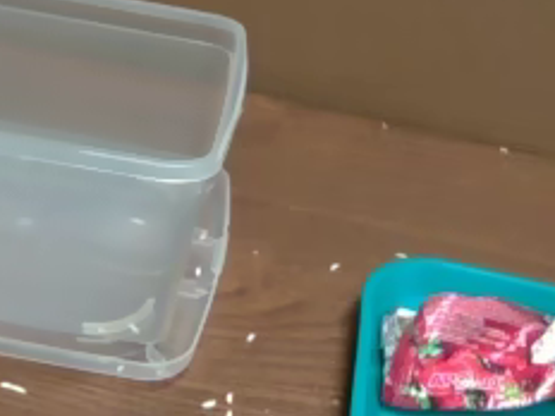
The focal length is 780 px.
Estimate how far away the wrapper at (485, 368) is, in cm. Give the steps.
Real span: about 5.2 cm
Opposite edges: (485, 297), (485, 410)
Span in the image = 410 - 297 = 113 px
Depth = focal length * real span / span in the image = 780 * 5.2 / 113 = 35.9 cm
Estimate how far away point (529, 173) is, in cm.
57.8
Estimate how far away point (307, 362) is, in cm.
36.1
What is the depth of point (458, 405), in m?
0.33
